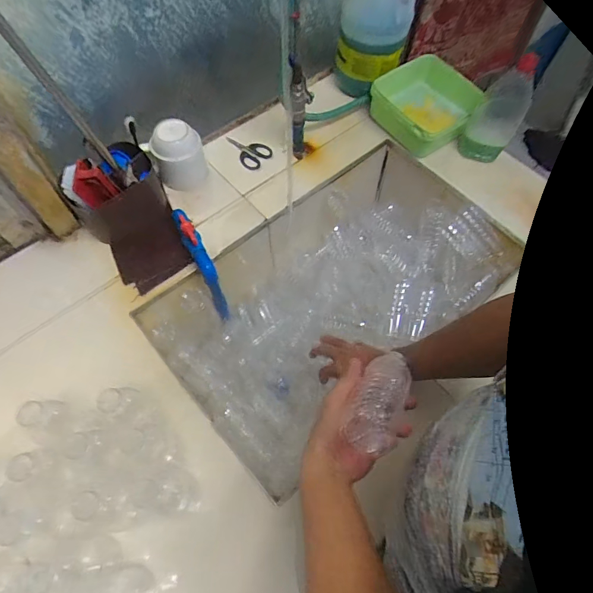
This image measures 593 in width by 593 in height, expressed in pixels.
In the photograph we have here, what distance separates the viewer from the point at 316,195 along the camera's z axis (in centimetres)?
93.1

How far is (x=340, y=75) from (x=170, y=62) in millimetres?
434

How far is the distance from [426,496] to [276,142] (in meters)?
0.819

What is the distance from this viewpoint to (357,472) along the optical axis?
0.467 metres

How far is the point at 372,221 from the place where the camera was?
1025 millimetres

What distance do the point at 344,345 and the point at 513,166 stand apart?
1.850 ft

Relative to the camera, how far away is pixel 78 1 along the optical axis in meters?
0.596

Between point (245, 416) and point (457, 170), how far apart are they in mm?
731

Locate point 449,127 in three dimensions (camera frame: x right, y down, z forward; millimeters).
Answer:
(340, -375, 918)

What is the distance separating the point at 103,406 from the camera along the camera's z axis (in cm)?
49.4

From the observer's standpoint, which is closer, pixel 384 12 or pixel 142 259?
pixel 142 259

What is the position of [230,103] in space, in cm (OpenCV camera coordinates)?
(-15.5, -45.7, 97.7)

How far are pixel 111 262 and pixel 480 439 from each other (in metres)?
0.748

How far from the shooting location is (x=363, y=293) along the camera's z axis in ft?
3.017

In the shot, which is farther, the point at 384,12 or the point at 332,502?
the point at 384,12

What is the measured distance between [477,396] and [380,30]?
0.967 m

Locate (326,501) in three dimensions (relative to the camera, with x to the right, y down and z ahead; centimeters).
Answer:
(3.0, 20.5, 41.5)

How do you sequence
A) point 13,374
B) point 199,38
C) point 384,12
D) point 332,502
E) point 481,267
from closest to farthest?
point 332,502 → point 13,374 → point 199,38 → point 481,267 → point 384,12

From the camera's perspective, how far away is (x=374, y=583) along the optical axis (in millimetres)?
358

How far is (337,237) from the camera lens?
3.383 feet

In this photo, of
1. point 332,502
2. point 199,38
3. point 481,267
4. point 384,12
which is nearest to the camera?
point 332,502

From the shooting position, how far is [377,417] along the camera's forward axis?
0.419 meters

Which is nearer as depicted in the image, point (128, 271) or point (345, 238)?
point (128, 271)
